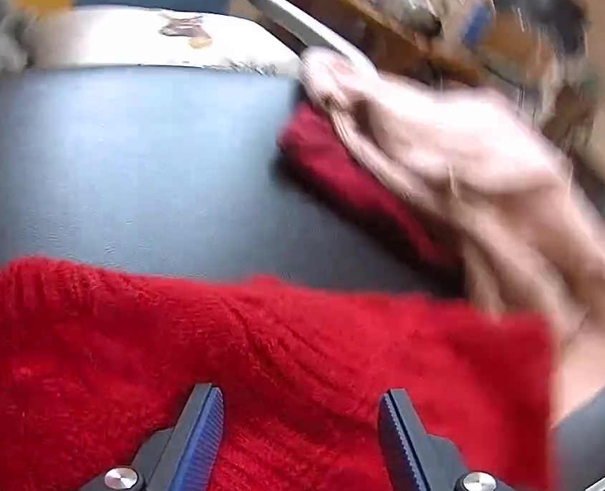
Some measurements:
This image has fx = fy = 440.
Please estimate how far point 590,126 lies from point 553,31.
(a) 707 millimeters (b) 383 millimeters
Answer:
(a)
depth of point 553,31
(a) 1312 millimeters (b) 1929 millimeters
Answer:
(b)
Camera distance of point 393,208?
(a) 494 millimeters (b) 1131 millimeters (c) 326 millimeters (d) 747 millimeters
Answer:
(c)
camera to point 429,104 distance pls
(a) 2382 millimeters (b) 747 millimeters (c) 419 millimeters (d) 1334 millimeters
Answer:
(c)
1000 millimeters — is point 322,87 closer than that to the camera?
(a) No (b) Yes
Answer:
(b)
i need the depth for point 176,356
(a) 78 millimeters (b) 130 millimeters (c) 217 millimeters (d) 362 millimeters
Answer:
(b)
